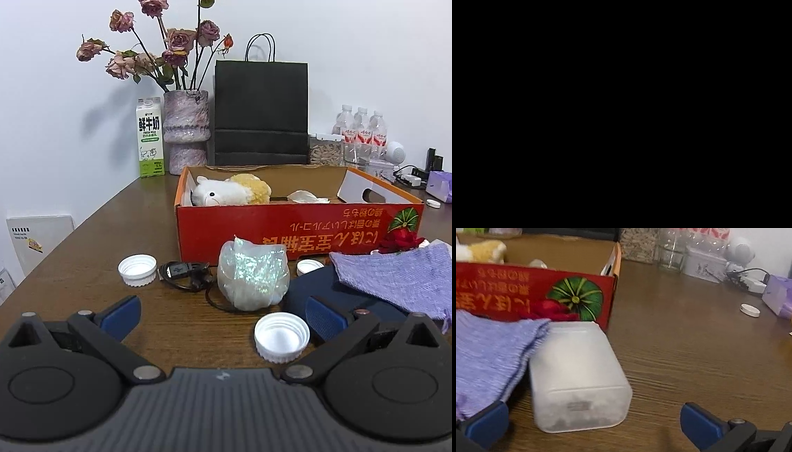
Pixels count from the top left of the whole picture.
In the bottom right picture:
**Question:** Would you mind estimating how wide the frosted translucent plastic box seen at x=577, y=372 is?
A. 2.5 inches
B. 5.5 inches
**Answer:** A.

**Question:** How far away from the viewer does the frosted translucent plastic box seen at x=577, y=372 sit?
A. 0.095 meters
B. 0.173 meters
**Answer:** B.

